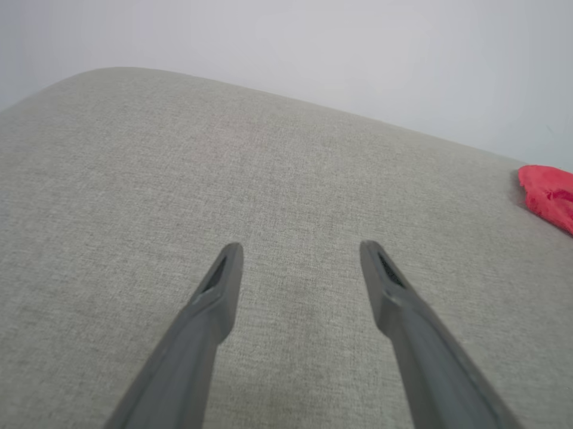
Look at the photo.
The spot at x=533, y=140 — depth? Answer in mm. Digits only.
528
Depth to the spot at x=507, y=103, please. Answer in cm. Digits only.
49.0
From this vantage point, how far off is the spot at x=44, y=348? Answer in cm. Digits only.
13.9
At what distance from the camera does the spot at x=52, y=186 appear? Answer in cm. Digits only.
20.9
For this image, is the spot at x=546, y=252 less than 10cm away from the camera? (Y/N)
N
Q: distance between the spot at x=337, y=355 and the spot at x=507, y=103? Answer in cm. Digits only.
56.5
